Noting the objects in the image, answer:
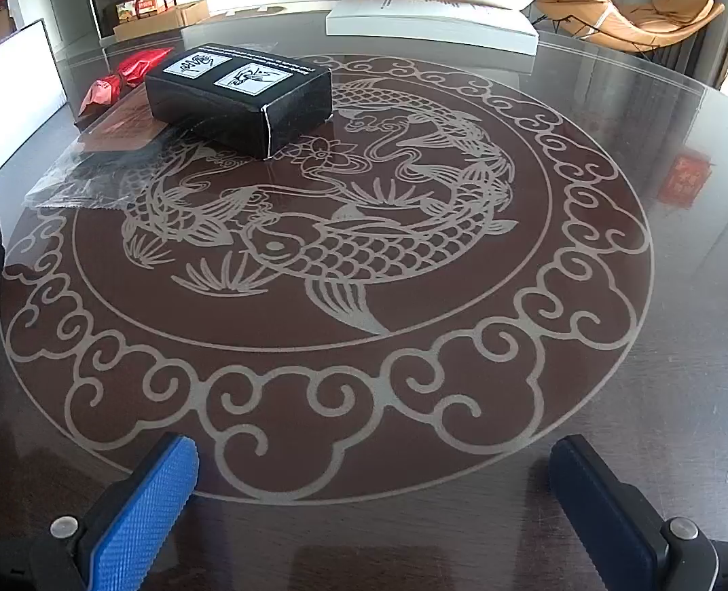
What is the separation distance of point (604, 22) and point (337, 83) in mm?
1715

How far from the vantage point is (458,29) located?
1.060ft

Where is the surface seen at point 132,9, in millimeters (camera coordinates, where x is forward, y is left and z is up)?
(2056, 1601, 2009)

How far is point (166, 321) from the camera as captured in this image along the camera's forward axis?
0.142 m

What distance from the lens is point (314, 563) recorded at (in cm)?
9.2

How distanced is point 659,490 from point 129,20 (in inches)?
131.32

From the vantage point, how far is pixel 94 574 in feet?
0.166

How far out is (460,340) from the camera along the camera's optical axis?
0.443ft

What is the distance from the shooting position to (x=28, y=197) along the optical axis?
0.651ft

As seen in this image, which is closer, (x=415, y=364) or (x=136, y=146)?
(x=415, y=364)

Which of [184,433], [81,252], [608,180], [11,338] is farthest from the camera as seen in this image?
[608,180]

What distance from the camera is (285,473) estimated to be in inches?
4.26

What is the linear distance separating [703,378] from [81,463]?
227mm

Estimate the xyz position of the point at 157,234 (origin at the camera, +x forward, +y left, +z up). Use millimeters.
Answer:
(172, 93, 28)

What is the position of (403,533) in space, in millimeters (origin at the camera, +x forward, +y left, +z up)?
(97, -10, -63)

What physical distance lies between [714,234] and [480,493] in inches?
8.00

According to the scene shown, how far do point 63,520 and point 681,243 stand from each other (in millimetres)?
260

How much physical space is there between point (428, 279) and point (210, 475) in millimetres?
100

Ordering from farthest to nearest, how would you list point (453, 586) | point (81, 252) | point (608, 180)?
point (608, 180) → point (81, 252) → point (453, 586)

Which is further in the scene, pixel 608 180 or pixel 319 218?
pixel 608 180

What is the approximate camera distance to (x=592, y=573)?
85 mm

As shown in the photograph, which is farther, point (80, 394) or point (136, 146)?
point (136, 146)

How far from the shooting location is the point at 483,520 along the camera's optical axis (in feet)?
0.323
